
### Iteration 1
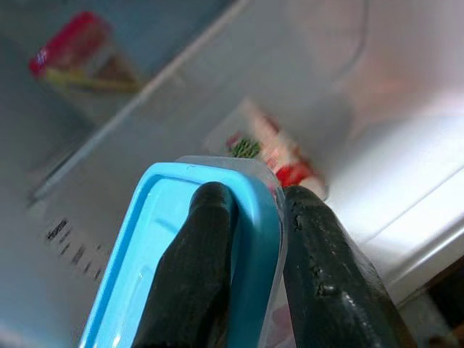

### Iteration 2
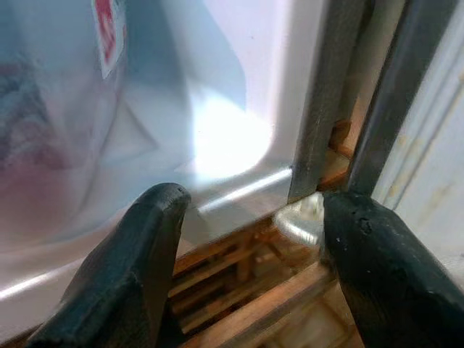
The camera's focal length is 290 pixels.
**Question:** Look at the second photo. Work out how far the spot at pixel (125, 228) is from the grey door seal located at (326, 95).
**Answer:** approx. 9.0 centimeters


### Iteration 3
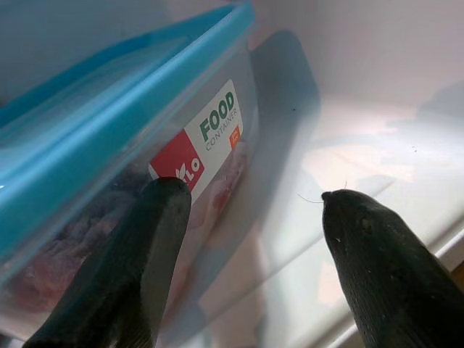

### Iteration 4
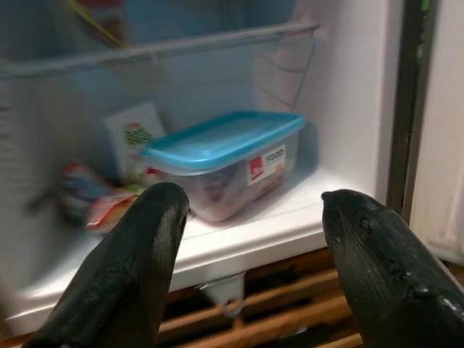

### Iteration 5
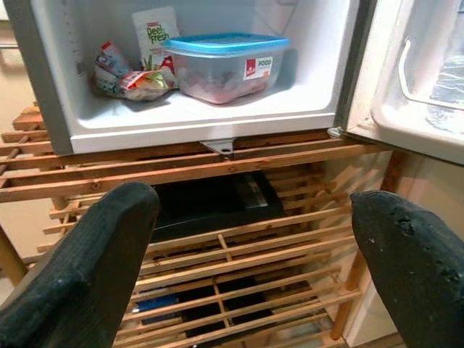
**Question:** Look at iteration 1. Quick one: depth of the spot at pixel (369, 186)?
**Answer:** approx. 25.2 centimeters

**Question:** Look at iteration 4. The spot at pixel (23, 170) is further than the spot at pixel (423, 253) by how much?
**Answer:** approx. 24.8 centimeters

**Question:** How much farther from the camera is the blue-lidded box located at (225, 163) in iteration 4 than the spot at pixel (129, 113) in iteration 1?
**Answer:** 5.6 centimeters

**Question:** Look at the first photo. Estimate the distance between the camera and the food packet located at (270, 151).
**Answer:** approx. 27.0 centimeters

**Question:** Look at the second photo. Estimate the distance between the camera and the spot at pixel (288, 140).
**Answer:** approx. 12.6 centimeters

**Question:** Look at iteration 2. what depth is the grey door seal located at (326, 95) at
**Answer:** approx. 11.6 centimeters

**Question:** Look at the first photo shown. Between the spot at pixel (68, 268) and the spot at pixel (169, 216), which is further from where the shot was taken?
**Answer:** the spot at pixel (68, 268)

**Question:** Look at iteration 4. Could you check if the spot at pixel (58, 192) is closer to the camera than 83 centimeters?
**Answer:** yes

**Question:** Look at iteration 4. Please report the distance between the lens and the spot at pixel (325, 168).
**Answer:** approx. 36.1 centimeters

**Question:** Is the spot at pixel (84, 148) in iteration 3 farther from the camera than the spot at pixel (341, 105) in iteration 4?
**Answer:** no

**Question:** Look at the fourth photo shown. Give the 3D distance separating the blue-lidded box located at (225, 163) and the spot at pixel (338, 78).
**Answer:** approx. 14.9 centimeters

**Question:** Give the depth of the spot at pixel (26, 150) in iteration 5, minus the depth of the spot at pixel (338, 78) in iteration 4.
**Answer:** 7.0 centimeters

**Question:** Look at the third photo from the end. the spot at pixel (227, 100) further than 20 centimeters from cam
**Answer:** no

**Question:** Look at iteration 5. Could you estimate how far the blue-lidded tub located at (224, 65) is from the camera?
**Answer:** approx. 40.9 centimeters

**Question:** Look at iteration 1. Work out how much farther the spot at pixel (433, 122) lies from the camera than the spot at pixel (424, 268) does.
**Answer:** approx. 6.7 centimeters

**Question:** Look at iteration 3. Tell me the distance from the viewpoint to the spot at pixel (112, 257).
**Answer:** approx. 6.1 centimeters

